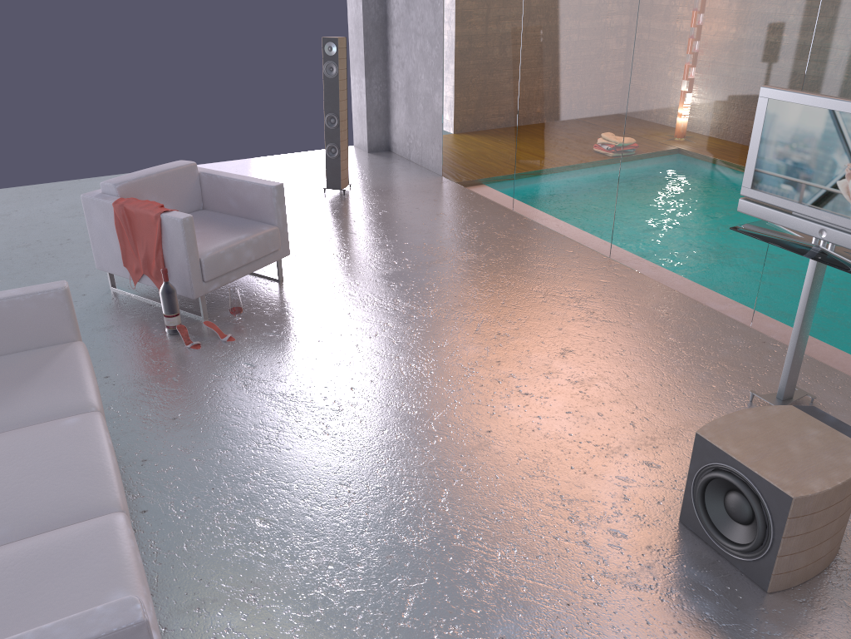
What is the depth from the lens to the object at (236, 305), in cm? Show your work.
Edges: (233, 286), (236, 319)
Actual span across the view ≈ 21.6 cm
Span in the image = √((236 − 233)² + (319 − 286)²) = 33 px
Focal length ≈ 740 px
Distance = focal length × actual span ÷ span in the image = 740 × 21.6 ÷ 33 = 484.4 cm
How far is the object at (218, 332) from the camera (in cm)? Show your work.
Edges: (203, 321), (233, 341)
Actual span across the view ≈ 22.9 cm
Span in the image = √((233 − 203)² + (341 − 321)²) = 36 px
Distance = focal length × actual span ÷ span in the image = 740 × 22.9 ÷ 36 = 470.7 cm
